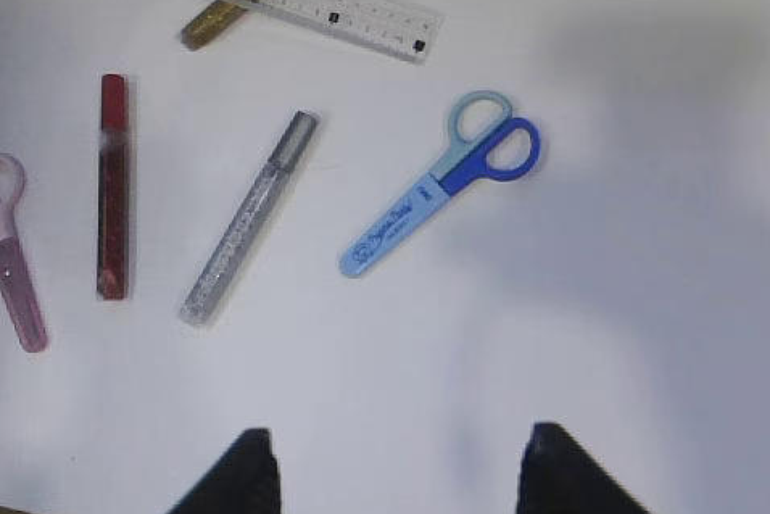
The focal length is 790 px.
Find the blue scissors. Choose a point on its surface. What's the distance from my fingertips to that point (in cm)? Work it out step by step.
Where the fingertips would meet: at (395, 448), depth ≈ 12.1 cm
Blue scissors: at (461, 166), depth ≈ 40.4 cm
Ahead = object depth - fingertip depth = 40.4 - 12.1 = 28.3 cm
Right of the fingertips ≈ 3.1 cm
Down from the fingertips ≈ -8.5 cm
Distance = √(ahead² + right² + down²) = √(28.3² + 3.1² + (-8.5)²) = 29.7 cm
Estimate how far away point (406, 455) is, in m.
0.398
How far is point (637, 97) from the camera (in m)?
0.394
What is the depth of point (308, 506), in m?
0.407
